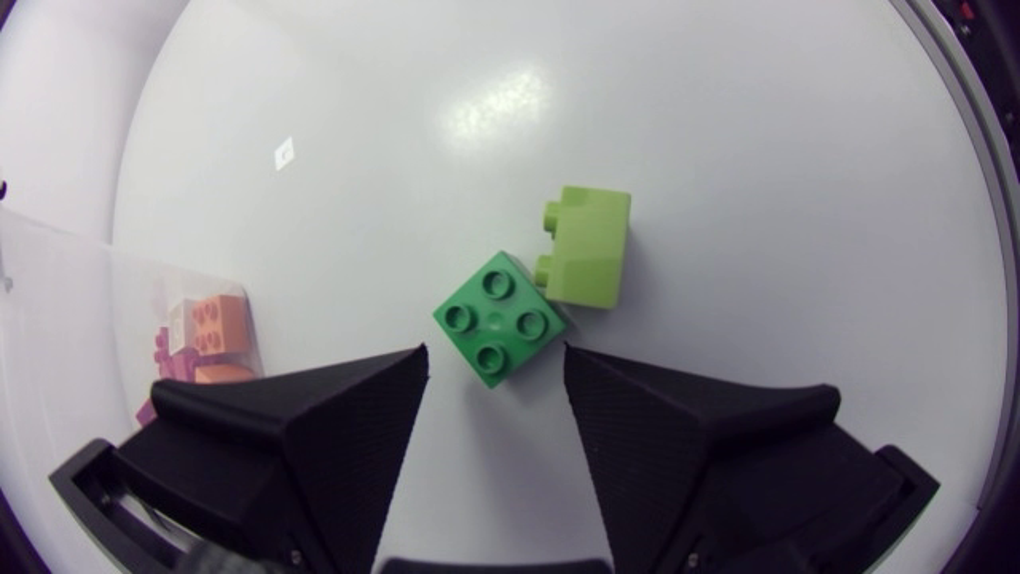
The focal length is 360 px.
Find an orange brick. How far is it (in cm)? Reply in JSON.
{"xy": [217, 311], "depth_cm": 14.4}
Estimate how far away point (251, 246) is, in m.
0.174
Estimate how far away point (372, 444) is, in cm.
6.5
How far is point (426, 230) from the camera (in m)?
0.141
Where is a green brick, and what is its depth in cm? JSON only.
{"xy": [498, 318], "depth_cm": 10.5}
